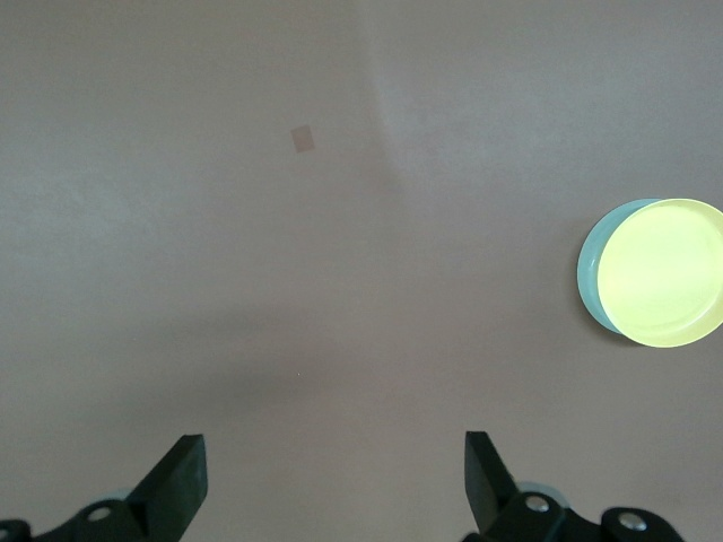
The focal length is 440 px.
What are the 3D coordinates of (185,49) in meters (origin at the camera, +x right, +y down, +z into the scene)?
(-0.217, -0.275, 0.525)

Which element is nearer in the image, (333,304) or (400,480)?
(333,304)

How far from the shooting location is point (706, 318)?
54.0 centimetres

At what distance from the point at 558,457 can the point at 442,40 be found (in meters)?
0.57

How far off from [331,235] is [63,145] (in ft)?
1.16

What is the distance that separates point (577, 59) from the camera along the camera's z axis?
1.735ft

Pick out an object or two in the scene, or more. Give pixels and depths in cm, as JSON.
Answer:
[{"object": "yellow plate", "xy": [663, 272], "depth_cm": 54.0}, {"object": "green plate", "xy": [588, 274], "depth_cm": 54.6}]

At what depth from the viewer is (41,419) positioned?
594 millimetres

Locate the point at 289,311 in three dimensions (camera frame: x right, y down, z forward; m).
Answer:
(-0.098, 0.046, 0.573)

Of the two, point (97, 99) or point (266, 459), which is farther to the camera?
point (266, 459)

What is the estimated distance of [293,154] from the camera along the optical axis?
544 millimetres

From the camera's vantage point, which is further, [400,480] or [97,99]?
[400,480]

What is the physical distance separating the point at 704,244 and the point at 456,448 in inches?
15.98

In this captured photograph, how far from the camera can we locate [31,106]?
53.4 cm

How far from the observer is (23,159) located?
21.40 inches

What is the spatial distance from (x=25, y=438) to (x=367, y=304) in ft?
1.67

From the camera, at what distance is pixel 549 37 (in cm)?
52.5

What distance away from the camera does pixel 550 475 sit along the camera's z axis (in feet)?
2.00
